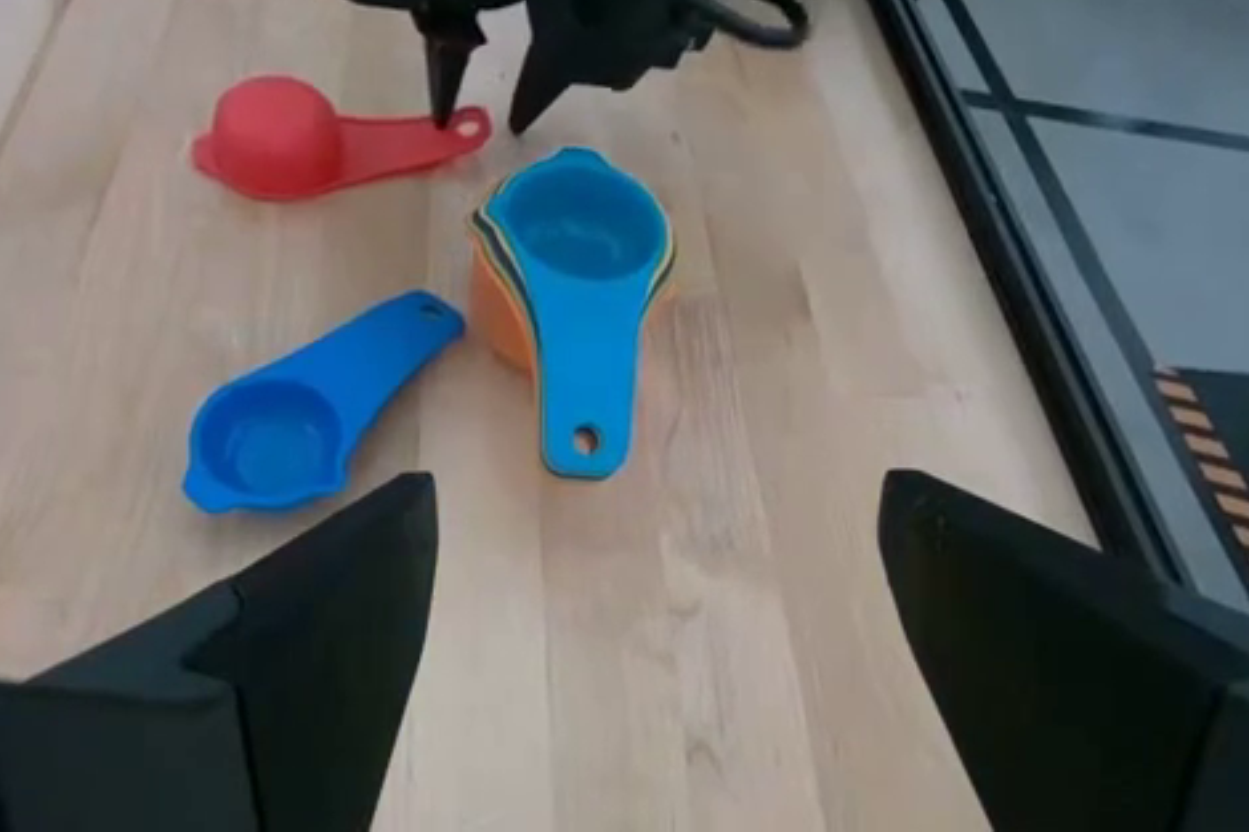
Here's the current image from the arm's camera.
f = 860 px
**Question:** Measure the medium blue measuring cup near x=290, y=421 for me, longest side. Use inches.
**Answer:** 4.3

